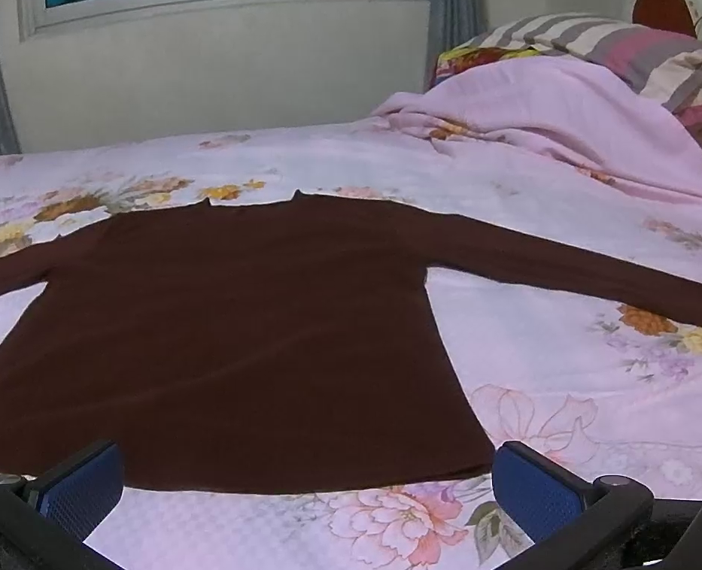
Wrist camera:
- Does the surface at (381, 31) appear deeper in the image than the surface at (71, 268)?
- yes
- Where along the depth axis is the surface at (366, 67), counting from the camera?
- about 209.0 cm
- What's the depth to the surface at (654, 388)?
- about 39.5 cm
